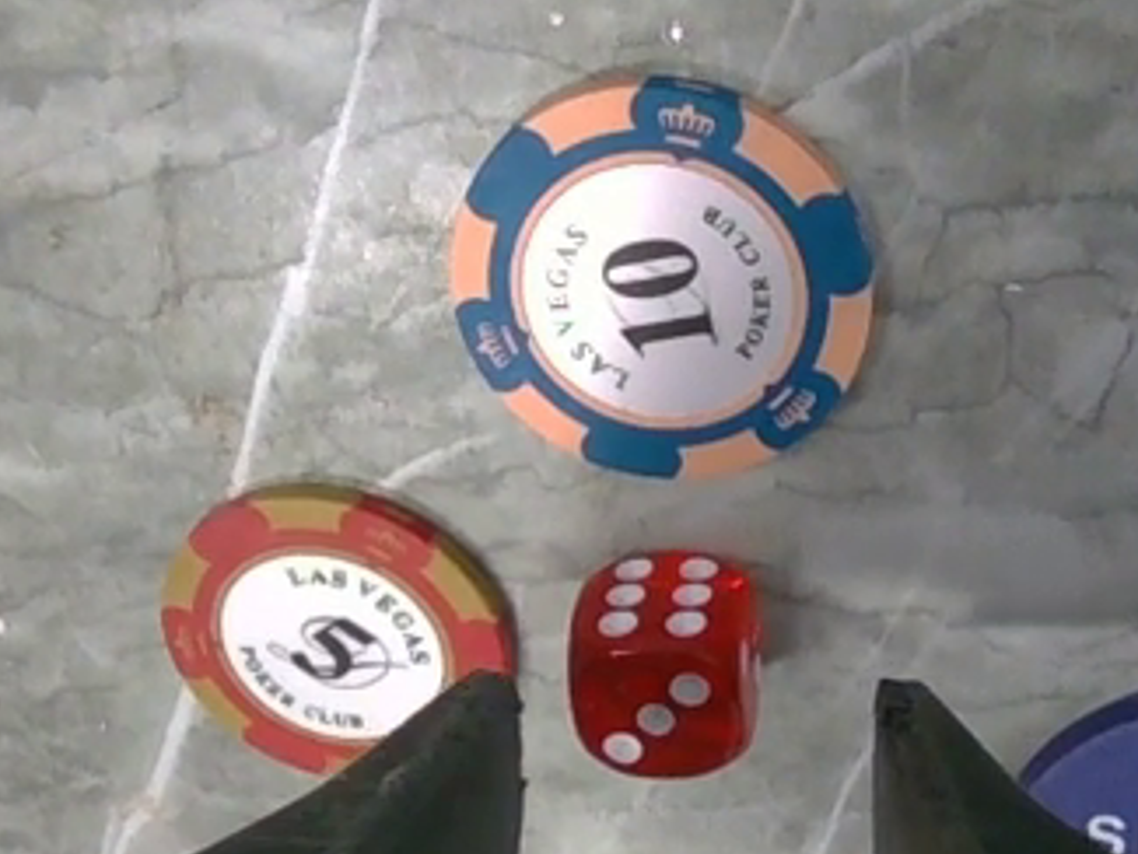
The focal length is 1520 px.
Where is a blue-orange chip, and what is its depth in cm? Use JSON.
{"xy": [663, 267], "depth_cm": 14.2}
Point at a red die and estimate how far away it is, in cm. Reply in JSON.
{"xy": [663, 635], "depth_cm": 15.1}
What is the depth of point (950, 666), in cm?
16.6
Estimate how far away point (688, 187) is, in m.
0.137
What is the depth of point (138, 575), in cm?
17.2
